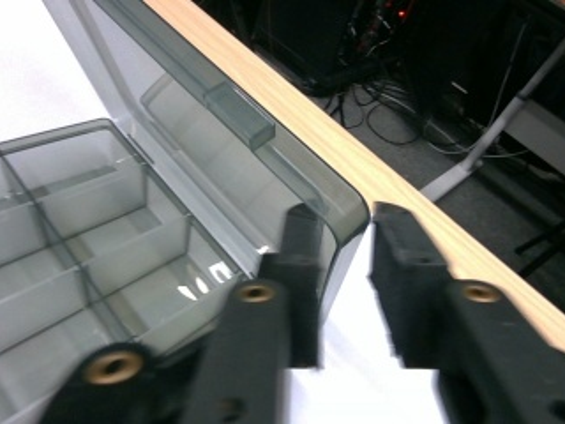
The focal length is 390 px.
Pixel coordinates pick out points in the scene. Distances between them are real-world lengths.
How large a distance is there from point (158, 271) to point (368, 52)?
1.730 m

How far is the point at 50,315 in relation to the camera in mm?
206

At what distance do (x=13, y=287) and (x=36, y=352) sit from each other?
0.042 m

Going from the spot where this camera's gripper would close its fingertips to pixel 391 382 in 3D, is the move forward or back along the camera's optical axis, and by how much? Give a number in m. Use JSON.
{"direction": "forward", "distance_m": 0.125}

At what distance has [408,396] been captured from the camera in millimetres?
233

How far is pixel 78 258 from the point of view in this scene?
241mm

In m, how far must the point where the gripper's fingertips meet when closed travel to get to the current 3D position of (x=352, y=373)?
0.157

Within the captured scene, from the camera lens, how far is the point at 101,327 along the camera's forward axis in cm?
21.7

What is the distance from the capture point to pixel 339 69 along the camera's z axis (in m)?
1.607

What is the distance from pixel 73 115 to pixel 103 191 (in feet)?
0.377

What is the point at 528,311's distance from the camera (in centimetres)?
33.2

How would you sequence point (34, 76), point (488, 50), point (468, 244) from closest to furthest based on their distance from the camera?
point (34, 76), point (468, 244), point (488, 50)

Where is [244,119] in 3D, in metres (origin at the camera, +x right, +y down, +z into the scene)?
(-0.009, -0.023, 0.096)

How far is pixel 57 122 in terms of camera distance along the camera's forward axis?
12.12 inches

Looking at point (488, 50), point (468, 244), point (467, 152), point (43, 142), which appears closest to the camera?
point (43, 142)

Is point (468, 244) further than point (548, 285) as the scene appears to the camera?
No

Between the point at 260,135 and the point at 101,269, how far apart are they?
0.498 ft

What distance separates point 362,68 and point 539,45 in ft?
2.244

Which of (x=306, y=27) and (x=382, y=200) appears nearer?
(x=382, y=200)

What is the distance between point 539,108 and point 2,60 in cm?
149.3

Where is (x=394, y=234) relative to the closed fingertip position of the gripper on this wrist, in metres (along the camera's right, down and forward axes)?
(0.006, -0.002, -0.031)

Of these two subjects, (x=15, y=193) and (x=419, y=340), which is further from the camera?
(x=15, y=193)

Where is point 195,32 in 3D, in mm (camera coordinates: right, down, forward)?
(-109, -226, 491)

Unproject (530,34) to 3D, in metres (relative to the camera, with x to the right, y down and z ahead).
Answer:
(0.912, -0.654, 1.330)

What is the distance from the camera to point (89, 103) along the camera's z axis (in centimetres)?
33.0

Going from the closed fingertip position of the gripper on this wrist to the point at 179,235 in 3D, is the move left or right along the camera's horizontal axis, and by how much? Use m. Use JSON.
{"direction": "left", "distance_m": 0.080}

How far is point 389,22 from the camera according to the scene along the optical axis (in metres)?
1.670
